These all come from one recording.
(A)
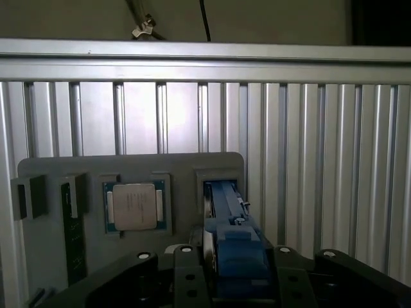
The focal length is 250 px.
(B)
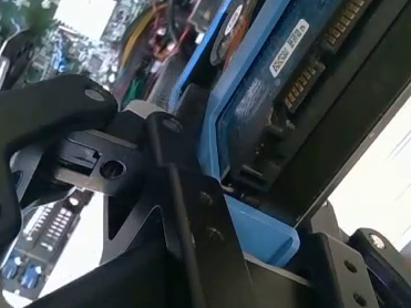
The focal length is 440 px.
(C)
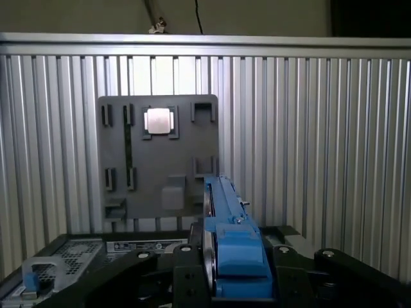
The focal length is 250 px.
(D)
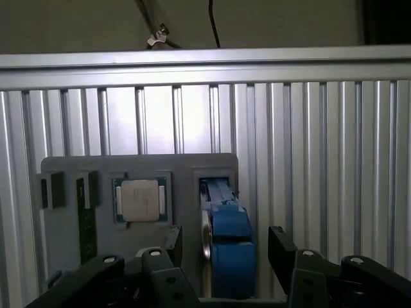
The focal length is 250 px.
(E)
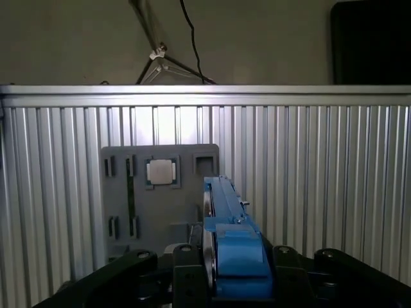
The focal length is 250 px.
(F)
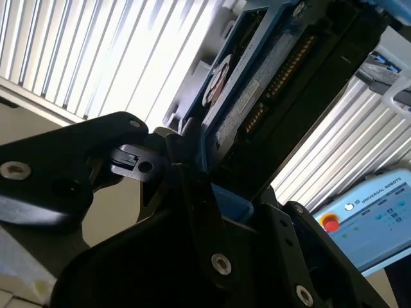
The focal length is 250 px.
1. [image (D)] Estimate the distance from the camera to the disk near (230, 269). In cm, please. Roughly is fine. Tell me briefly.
It's about 12 centimetres away.
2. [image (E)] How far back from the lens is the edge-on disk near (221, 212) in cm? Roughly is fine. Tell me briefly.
The camera is 15 centimetres from the edge-on disk near (221, 212).
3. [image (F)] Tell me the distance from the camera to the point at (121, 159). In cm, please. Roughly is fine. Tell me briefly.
It's 10 centimetres away.
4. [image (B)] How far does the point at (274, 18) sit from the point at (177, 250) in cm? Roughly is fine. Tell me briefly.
Looks like 8 centimetres.
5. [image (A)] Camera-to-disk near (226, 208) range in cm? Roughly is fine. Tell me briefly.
16 centimetres or so.
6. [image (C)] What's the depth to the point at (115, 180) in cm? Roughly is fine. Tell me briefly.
Somewhere near 44 centimetres.
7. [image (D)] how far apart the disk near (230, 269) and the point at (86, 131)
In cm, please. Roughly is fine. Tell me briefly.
Roughly 21 centimetres in a straight line.
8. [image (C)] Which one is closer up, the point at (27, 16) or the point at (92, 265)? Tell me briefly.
The point at (92, 265) is nearer.
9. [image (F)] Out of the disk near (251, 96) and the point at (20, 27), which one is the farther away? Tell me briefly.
The point at (20, 27) is farther.
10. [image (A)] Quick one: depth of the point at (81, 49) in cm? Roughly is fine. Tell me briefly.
Approximately 22 centimetres.
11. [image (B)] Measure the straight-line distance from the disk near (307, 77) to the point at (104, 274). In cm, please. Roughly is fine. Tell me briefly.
Best guess: 6 centimetres.
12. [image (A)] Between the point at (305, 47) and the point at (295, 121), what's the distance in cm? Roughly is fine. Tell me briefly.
Close to 7 centimetres.
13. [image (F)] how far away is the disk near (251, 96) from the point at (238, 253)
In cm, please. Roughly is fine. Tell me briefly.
About 7 centimetres apart.
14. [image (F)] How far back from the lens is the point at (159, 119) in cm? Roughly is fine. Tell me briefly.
About 47 centimetres from the camera.
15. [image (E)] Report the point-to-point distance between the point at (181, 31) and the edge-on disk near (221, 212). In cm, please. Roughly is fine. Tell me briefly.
Somewhere around 114 centimetres.
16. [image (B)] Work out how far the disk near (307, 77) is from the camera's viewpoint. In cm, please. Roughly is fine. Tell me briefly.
Maybe 10 centimetres.
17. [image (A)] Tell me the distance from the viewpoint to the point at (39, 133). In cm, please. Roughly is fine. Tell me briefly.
The depth is 23 centimetres.
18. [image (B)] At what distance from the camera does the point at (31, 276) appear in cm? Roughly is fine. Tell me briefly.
About 39 centimetres from the camera.
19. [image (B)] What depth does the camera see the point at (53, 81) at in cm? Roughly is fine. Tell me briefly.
10 centimetres from the camera.
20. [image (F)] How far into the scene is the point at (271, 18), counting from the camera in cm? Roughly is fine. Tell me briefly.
Approximately 12 centimetres.
